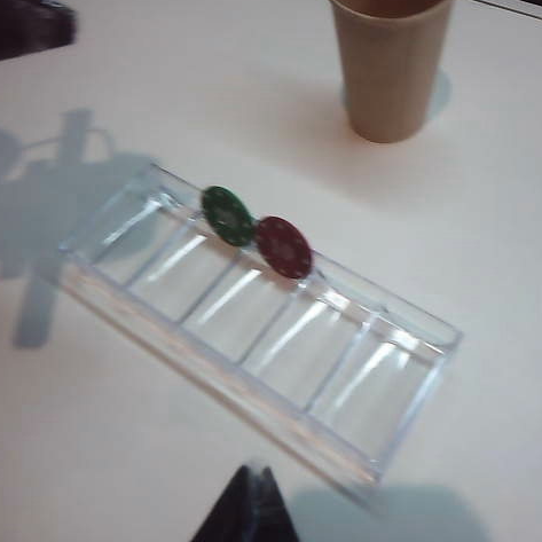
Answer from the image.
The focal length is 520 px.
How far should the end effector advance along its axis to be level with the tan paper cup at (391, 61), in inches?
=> 9.3 in
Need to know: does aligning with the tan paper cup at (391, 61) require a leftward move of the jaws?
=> no
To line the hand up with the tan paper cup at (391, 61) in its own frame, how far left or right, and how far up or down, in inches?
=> right 2.0 in, up 1.1 in
